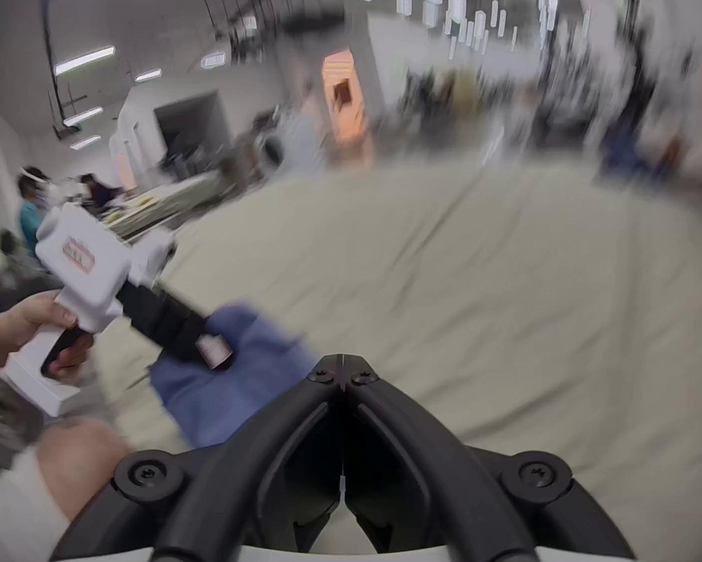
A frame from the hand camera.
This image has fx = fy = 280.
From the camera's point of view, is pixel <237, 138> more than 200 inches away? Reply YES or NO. YES
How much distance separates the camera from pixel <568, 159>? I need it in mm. It's 2348 millimeters away.
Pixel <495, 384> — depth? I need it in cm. About 25.4 centimeters.
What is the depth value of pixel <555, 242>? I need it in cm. About 41.5 centimeters from the camera.
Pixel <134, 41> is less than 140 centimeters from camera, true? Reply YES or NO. NO
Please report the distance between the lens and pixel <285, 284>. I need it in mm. Its depth is about 500 millimeters.
